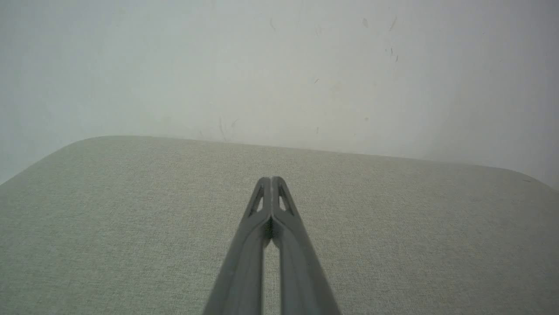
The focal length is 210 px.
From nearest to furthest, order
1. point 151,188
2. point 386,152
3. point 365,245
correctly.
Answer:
point 365,245 → point 151,188 → point 386,152

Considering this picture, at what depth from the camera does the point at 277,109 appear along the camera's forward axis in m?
0.572

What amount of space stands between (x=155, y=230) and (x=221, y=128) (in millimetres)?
396

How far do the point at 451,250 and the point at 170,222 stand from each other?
0.311 meters

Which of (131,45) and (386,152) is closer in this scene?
(131,45)

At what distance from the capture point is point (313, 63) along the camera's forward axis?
0.516 m

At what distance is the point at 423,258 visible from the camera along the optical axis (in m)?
0.212

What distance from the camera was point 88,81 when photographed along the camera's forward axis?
21.20 inches

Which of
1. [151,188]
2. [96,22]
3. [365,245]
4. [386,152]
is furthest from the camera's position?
[386,152]

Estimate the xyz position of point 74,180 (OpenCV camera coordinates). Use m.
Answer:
(-0.300, 0.042, 0.306)

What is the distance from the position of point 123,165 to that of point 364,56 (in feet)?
1.798

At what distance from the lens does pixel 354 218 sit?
0.838 feet

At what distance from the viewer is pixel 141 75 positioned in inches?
20.96

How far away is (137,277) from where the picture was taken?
191 millimetres

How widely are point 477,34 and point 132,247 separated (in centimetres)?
78.0

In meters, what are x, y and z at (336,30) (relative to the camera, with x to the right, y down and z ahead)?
(0.133, -0.275, 0.484)

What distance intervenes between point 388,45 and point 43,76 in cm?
87.9

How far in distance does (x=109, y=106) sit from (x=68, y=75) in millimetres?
119

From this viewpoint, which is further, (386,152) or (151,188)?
(386,152)

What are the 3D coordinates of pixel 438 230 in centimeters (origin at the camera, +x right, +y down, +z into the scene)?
(18.7, 9.2, 24.3)

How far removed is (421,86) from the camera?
1.774ft

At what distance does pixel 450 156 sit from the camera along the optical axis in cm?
64.0

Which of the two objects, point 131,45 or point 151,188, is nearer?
point 151,188
